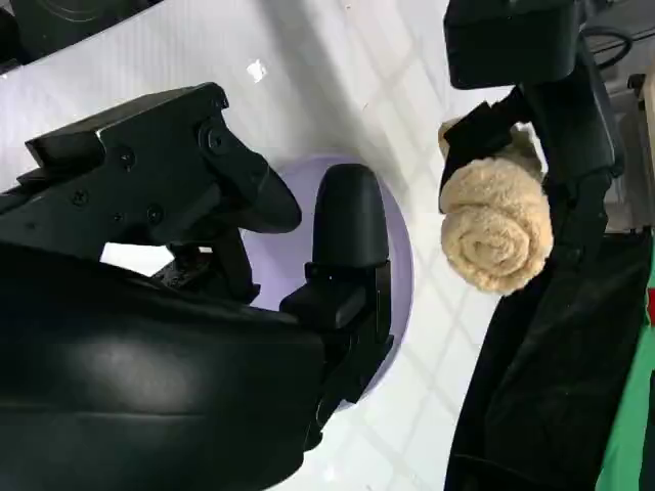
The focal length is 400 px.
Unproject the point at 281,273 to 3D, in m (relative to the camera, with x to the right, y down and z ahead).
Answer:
(-0.030, 0.016, 0.264)

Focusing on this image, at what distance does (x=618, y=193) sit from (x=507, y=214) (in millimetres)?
987

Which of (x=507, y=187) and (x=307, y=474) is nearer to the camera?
(x=507, y=187)

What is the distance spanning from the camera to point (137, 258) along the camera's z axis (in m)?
0.205

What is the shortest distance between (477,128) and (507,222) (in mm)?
65

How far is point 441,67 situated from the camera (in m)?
0.453

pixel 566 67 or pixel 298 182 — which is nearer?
pixel 566 67

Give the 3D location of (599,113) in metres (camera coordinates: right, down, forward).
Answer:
(0.131, -0.066, 0.192)

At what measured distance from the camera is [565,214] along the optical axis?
21.4 centimetres

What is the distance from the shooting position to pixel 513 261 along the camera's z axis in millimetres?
203

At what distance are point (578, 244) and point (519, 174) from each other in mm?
60

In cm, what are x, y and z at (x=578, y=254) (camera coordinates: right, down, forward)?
(14.2, 0.3, 22.5)

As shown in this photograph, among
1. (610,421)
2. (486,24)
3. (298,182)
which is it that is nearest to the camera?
(486,24)

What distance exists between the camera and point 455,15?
159 mm

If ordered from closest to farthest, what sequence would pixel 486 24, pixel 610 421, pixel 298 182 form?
pixel 486 24
pixel 298 182
pixel 610 421

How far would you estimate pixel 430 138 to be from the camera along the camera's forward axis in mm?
432

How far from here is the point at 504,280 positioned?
21.0cm

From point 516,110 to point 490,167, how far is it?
3.8 centimetres

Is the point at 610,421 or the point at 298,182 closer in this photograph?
the point at 298,182

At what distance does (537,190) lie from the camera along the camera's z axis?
20.1 cm

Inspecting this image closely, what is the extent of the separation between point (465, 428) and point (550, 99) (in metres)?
0.770

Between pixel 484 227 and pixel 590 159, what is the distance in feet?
0.205

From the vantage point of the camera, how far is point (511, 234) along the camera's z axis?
0.195 m
